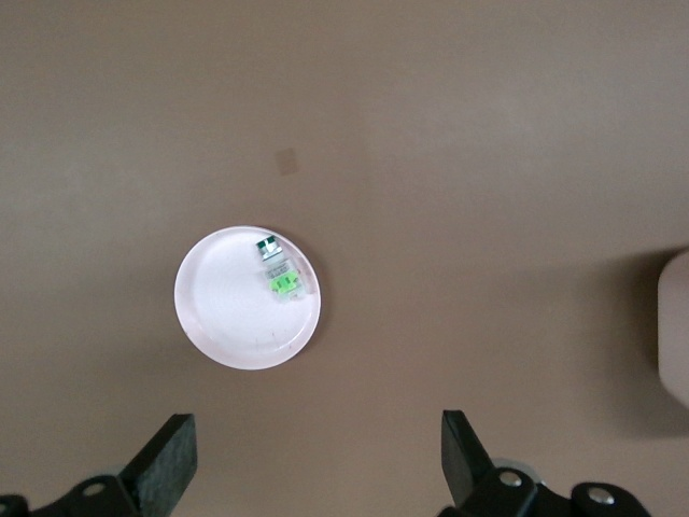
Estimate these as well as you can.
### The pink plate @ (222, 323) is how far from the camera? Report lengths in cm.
54 cm

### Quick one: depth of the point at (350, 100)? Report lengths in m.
0.49 m

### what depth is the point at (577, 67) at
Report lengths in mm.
478 mm

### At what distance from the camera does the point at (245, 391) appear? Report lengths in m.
0.56 m

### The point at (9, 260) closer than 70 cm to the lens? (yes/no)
yes

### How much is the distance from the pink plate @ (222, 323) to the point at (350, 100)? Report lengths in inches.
13 in

